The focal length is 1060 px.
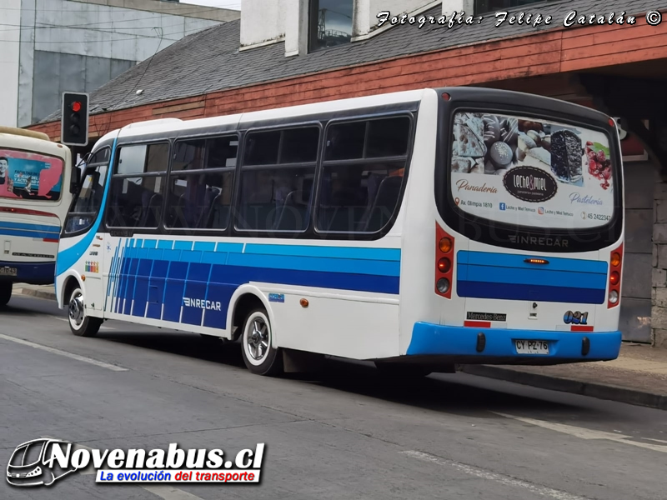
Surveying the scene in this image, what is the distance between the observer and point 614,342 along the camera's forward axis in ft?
33.2

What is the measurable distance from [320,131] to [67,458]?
190 inches

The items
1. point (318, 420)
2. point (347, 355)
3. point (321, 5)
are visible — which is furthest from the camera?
point (321, 5)

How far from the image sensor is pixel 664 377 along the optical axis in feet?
38.9

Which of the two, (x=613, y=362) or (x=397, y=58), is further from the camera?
(x=397, y=58)

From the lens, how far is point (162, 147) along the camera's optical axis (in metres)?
13.1

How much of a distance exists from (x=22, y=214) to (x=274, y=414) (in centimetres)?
1198

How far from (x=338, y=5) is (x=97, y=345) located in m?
11.2

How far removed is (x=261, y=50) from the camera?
25.1m

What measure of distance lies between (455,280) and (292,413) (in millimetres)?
1854

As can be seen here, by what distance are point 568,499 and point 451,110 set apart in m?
4.22

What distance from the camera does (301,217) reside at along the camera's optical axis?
34.8ft

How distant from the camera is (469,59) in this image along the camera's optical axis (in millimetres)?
14664

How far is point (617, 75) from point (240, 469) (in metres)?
9.30

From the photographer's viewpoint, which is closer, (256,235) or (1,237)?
(256,235)

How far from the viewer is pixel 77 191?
15008 millimetres

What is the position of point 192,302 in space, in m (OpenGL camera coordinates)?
(-1.62, -0.61, -12.12)

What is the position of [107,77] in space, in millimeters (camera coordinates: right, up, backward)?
(-9251, 7070, -43125)

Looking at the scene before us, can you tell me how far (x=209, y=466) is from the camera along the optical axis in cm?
658

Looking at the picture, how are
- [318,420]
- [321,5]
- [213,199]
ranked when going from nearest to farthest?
[318,420] → [213,199] → [321,5]

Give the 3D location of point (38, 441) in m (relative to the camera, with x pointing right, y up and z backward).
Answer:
(-2.01, -1.30, -7.19)

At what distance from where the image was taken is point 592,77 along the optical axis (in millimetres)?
13750

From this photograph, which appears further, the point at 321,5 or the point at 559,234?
the point at 321,5
